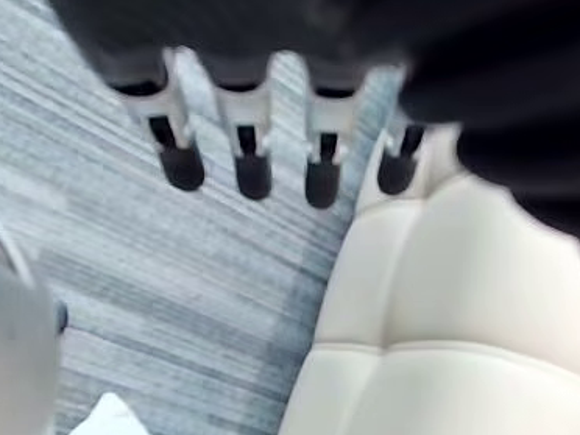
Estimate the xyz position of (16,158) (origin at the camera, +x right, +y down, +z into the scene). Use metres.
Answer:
(-0.294, -0.061, 0.533)

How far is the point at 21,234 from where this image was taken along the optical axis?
0.52 metres

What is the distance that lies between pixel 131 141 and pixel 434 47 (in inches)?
21.49

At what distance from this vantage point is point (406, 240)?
492 millimetres

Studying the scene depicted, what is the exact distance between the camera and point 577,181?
90 mm

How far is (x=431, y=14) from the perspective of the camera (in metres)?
0.08

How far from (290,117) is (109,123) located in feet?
0.79

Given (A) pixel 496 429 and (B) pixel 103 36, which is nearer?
(B) pixel 103 36

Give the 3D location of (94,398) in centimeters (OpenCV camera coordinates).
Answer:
(-21.9, 20.2, 51.2)

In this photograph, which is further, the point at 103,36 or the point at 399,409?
the point at 399,409

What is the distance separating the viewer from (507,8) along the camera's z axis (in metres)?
0.08

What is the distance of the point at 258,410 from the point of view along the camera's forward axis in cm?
58.4

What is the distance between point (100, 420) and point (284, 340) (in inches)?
9.48

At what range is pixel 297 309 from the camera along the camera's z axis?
63.5 centimetres

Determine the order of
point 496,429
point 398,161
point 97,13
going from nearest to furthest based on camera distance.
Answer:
point 97,13
point 398,161
point 496,429

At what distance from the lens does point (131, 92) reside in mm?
145

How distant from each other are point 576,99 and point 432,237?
1.248 feet

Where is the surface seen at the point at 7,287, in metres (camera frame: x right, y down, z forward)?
(-0.148, 0.038, 0.250)

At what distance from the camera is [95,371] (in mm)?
517

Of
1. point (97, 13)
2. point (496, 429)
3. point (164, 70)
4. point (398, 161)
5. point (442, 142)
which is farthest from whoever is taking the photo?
point (442, 142)

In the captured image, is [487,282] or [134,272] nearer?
[487,282]

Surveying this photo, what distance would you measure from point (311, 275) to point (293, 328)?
7.9 cm

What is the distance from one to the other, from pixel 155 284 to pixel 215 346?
108mm
